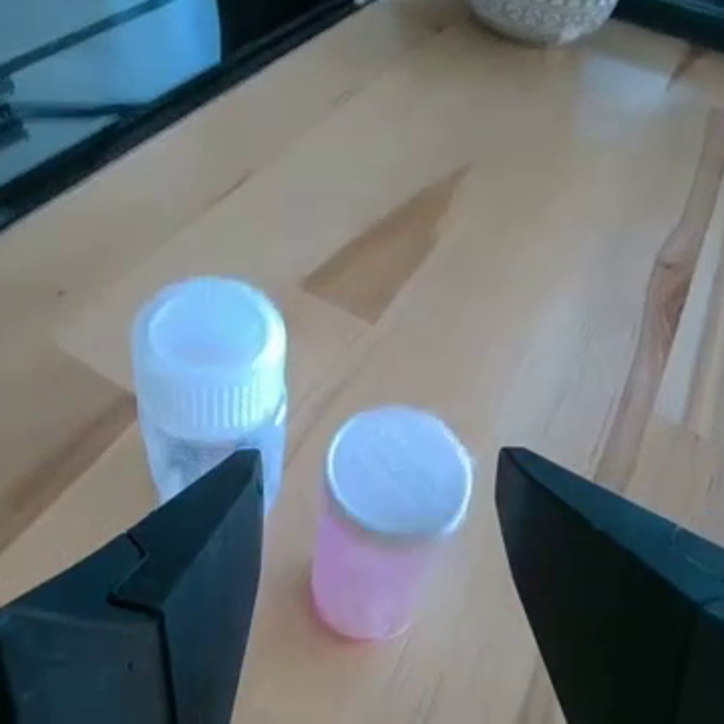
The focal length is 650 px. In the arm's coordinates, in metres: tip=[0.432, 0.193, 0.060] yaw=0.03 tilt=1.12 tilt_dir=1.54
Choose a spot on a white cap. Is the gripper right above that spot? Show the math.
White cap: pixel (387, 519)
Where the gripper would land: (387, 489)
Gap right in the image ≈ 0.000 m
Gap up in the image ≈ -0.006 m
Image right, in the arm's axes = (cos(yaw), sin(yaw)) = (cos(0.03), sin(0.03)) = (1.000, 0.030)
Image up, in the arm's axes = (-sin(yaw), cos(yaw)) = (-0.030, 1.000)
Move = gap right · image right + gap up · image up = 0.000 · (1.000, 0.030) + (-0.006) · (-0.030, 1.000) = (0.000, -0.006) m
Target = tip + move = (0.432, 0.193) + (0.000, -0.006) = (0.432, 0.187) m
Distance to move = √(0.000² + (-0.006)²) = 0.006 m
Lined up (within 0.02 m)? 0.006 < 0.02, so yes
